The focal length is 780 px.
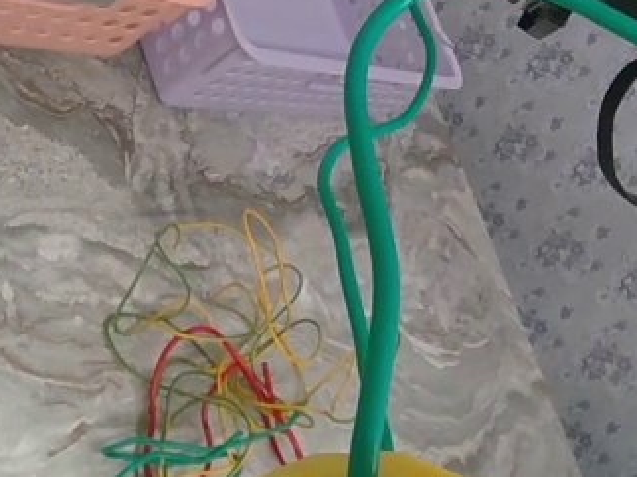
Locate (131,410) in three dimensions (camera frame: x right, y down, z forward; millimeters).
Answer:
(-89, 82, 377)

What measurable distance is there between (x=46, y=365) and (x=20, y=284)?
39 mm

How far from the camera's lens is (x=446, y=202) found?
2.260 feet

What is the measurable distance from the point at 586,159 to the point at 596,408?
239 millimetres

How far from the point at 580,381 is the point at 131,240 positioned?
504 mm

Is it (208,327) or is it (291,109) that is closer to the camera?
(208,327)

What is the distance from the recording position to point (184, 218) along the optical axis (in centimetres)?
44.9

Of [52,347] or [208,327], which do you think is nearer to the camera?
[52,347]

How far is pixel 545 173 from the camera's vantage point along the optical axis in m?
0.76

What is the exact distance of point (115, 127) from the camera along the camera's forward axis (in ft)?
1.43

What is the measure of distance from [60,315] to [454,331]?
33.9 centimetres

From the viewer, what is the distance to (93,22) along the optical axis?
1.310 ft

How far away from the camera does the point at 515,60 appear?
775 mm

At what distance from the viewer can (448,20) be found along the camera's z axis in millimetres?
820

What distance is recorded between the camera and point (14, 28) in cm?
37.9

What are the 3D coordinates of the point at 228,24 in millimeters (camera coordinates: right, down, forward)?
(-48, -115, 416)

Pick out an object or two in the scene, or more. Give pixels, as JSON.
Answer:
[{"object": "green cable", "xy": [366, 248]}]

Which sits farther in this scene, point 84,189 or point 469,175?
point 469,175
